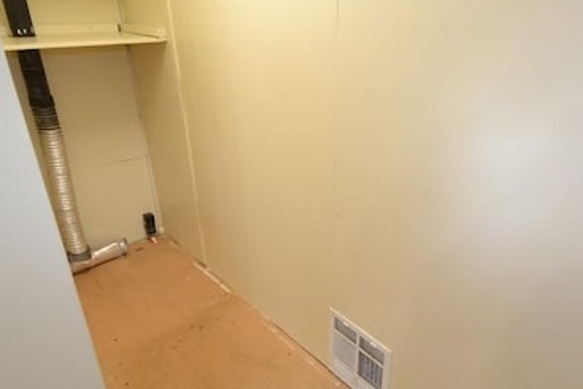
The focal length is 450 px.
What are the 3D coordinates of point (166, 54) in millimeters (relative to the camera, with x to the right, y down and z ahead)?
(-651, -727, 2475)

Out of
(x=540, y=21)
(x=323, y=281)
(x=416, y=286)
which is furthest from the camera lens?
(x=323, y=281)

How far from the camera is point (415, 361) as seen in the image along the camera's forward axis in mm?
1506

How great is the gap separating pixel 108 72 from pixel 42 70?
40cm

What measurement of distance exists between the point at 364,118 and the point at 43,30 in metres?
1.98

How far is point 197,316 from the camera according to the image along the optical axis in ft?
7.84

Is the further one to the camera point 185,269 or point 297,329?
point 185,269

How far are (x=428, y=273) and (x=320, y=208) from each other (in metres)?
0.53

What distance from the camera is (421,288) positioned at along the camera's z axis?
1397 mm

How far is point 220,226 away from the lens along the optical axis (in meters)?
2.50

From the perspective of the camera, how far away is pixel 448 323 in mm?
1339

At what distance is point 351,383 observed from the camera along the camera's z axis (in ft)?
6.06

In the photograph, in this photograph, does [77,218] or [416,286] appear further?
[77,218]

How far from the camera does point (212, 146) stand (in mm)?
2322

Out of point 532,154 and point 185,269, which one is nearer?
point 532,154

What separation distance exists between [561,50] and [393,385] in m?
1.27

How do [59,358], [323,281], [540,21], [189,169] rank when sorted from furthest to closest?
[189,169]
[323,281]
[59,358]
[540,21]

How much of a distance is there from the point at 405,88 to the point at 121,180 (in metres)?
2.26

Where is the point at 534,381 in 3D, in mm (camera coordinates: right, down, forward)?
(670, 517, 1146)

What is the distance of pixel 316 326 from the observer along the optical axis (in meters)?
1.97

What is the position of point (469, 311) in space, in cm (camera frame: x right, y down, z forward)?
(53, 35, 126)

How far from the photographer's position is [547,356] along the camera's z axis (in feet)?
3.61

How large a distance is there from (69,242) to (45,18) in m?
1.23
